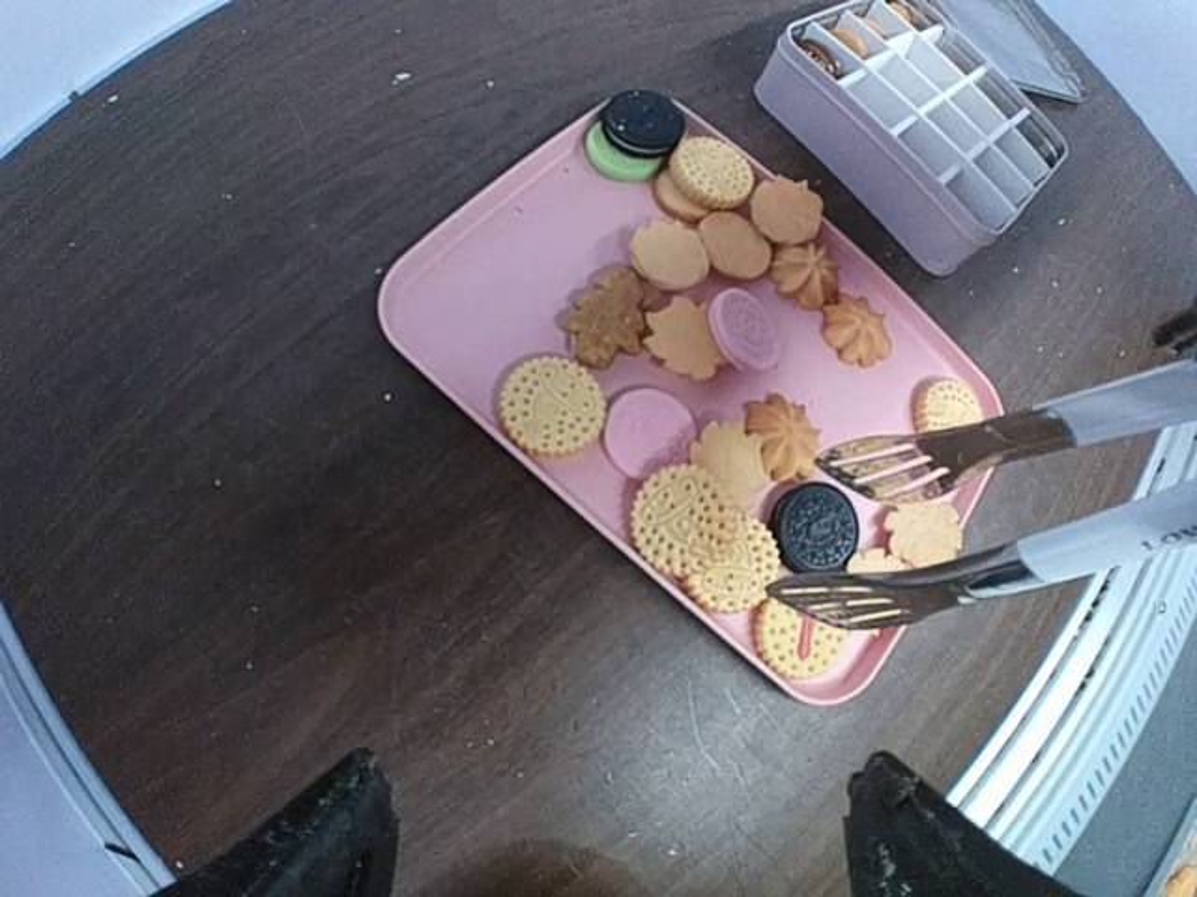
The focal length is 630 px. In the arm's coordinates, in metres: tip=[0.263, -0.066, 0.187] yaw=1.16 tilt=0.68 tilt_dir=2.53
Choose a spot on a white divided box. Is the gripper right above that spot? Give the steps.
White divided box: pixel (921, 126)
Going straight down, the gripper lands at: (557, 682)
Gap right in the image ~ 0.209 m
Gap up in the image ~ 0.311 m
Image right, in the arm's axes = (cos(yaw), sin(yaw)) = (cos(1.16), sin(1.16)) = (0.399, 0.917)
Image up, in the arm's axes = (-sin(yaw), cos(yaw)) = (-0.917, 0.399)
Move = gap right * image right + gap up * image up = 0.209 * (0.399, 0.917) + 0.311 * (-0.917, 0.399) = (-0.202, 0.316) m
Goal = tip + move = (0.263, -0.066) + (-0.202, 0.316) = (0.061, 0.250) m
Distance to move = sqrt((-0.202)**2 + 0.316**2) = 0.375 m
Lined up (within 0.02 m)? 0.375 >= 0.02, so no
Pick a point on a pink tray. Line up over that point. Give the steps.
Pink tray: pixel (472, 303)
Going straight down, the gripper lands at: (557, 682)
Gap right in the image ~ -0.046 m
Gap up in the image ~ 0.175 m
Image right, in the arm's axes = (cos(yaw), sin(yaw)) = (cos(1.16), sin(1.16)) = (0.399, 0.917)
Image up, in the arm's axes = (-sin(yaw), cos(yaw)) = (-0.917, 0.399)
Move = gap right * image right + gap up * image up = -0.046 * (0.399, 0.917) + 0.175 * (-0.917, 0.399) = (-0.179, 0.028) m
Goal = tip + move = (0.263, -0.066) + (-0.179, 0.028) = (0.084, -0.038) m
Distance to move = sqrt((-0.179)**2 + 0.028**2) = 0.181 m
Lined up already (within 0.02 m)? 0.181 >= 0.02, so no
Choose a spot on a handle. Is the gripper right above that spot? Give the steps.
Handle: pixel (1136, 531)
Going straight down, the gripper lands at: (557, 682)
Gap right in the image ~ 0.106 m
Gap up in the image ~ 0.041 m
Image right, in the arm's axes = (cos(yaw), sin(yaw)) = (cos(1.16), sin(1.16)) = (0.399, 0.917)
Image up, in the arm's axes = (-sin(yaw), cos(yaw)) = (-0.917, 0.399)
Move = gap right * image right + gap up * image up = 0.106 * (0.399, 0.917) + 0.041 * (-0.917, 0.399) = (0.005, 0.114) m
Goal = tip + move = (0.263, -0.066) + (0.005, 0.114) = (0.268, 0.048) m
Distance to move = sqrt(0.005**2 + 0.114**2) = 0.114 m
Lined up (within 0.02 m)? 0.114 >= 0.02, so no
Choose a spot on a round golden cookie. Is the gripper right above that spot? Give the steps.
Round golden cookie: pixel (713, 172)
Going straight down, the gripper lands at: (557, 682)
Gap right in the image ~ 0.075 m
Gap up in the image ~ 0.258 m
Image right, in the arm's axes = (cos(yaw), sin(yaw)) = (cos(1.16), sin(1.16)) = (0.399, 0.917)
Image up, in the arm's axes = (-sin(yaw), cos(yaw)) = (-0.917, 0.399)
Move = gap right * image right + gap up * image up = 0.075 * (0.399, 0.917) + 0.258 * (-0.917, 0.399) = (-0.207, 0.172) m
Goal = tip + move = (0.263, -0.066) + (-0.207, 0.172) = (0.056, 0.106) m
Distance to move = sqrt((-0.207)**2 + 0.172**2) = 0.269 m
Lined up (within 0.02 m)? 0.269 >= 0.02, so no
